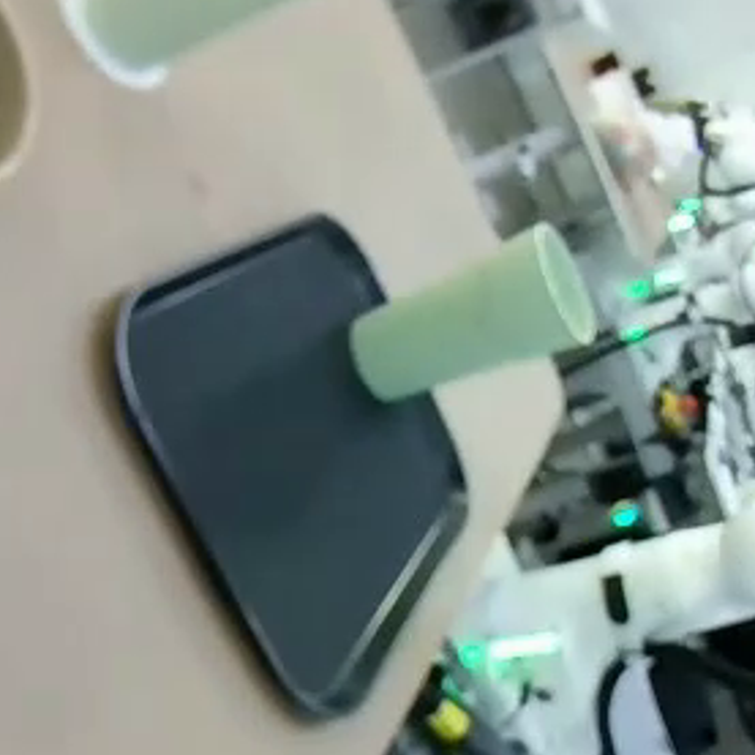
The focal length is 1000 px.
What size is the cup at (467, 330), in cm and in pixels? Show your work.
Physical size ≈ 17.3 cm
Edges: (366, 381), (578, 275)
Apparent size = √((578 − 366)² + (381 − 275)²) = 237 px
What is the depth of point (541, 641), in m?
1.060
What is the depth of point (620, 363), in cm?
238.1
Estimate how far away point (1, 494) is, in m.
0.395
